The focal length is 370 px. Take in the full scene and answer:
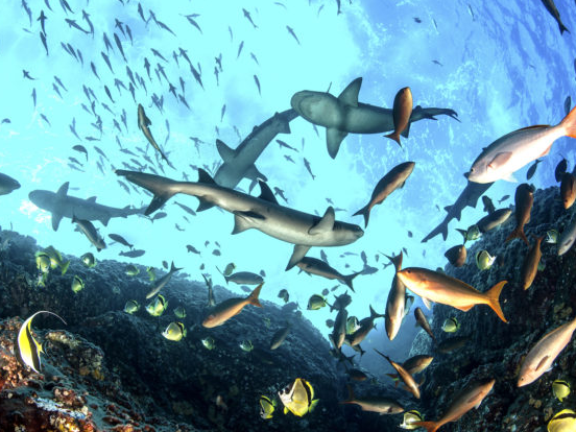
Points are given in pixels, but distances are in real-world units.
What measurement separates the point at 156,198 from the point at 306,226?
184 cm

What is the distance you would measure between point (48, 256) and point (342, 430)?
273 inches

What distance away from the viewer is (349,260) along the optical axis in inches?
2902

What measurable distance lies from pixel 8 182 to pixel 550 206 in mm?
11009

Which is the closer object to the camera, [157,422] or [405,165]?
[157,422]

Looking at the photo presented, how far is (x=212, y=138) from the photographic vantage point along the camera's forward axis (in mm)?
44672

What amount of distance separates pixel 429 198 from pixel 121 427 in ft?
160

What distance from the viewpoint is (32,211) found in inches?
2121

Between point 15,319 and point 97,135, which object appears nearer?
point 15,319

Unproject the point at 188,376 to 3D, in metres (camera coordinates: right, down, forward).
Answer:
(-1.96, 3.11, 7.05)

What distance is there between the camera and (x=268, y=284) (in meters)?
65.8

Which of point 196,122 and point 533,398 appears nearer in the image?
point 533,398

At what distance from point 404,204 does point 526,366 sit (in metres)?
47.2

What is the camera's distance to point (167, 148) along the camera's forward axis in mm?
43713

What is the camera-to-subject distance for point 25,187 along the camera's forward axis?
4829cm

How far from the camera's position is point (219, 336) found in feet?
27.5

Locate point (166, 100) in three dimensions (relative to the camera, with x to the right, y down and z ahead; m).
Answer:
(-13.65, -12.74, 40.38)

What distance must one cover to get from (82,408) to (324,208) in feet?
172

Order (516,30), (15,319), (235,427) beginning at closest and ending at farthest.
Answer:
(15,319)
(235,427)
(516,30)

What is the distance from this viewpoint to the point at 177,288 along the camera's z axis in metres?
12.6

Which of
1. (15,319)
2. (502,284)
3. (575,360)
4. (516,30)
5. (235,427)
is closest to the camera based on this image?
(502,284)

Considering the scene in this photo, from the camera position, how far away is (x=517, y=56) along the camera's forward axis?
107ft

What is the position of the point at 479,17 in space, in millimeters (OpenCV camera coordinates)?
(15514, -16330, 32398)
